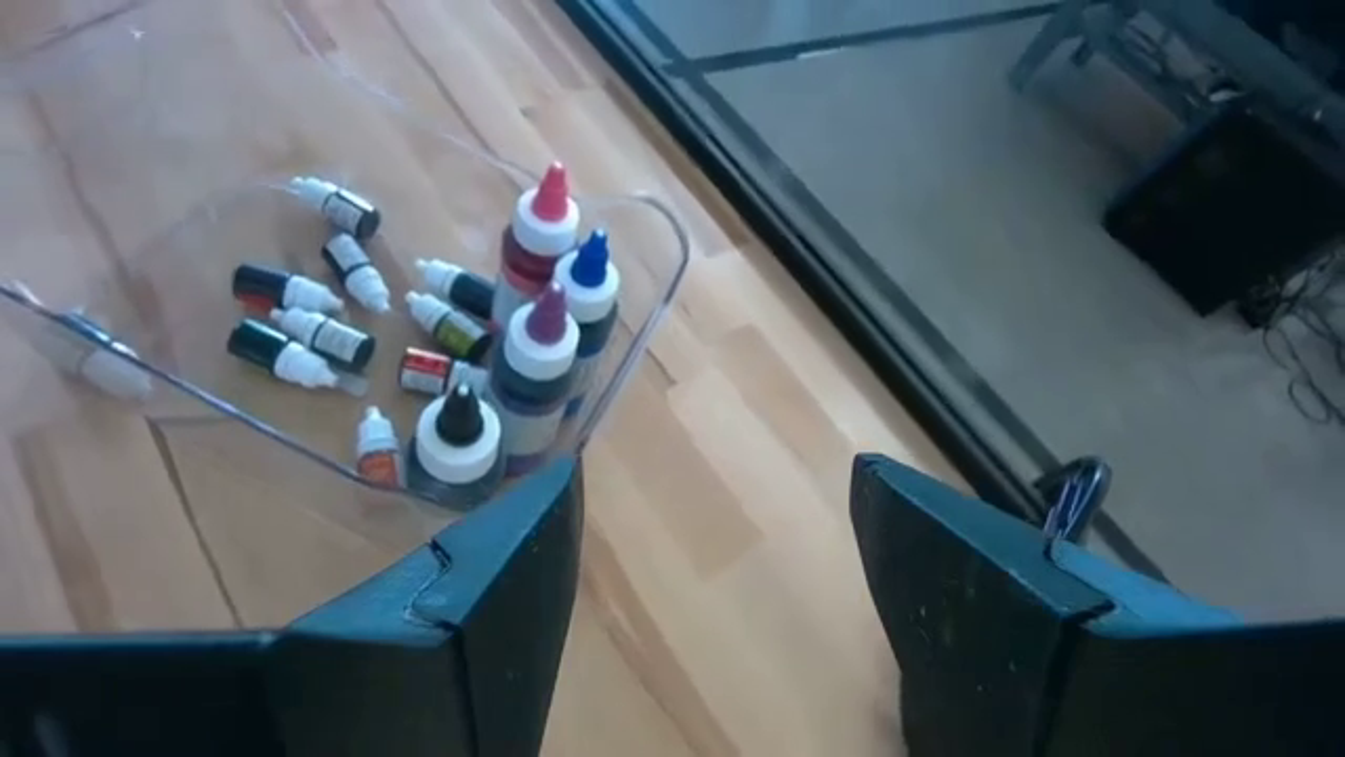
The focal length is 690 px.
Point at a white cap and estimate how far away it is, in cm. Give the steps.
Location: (366, 287)
Opposite edges: (352, 271), (389, 308)
Size in pixels = sqrt((389 - 352)^2 + (308 - 271)^2) = 52 px
Real size: about 2.5 cm
Depth = focal length * real size / size in pixels = 690 * 2.5 / 52 = 33.2 cm
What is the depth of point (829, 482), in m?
0.384
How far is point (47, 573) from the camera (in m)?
0.254
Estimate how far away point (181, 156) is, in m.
0.368
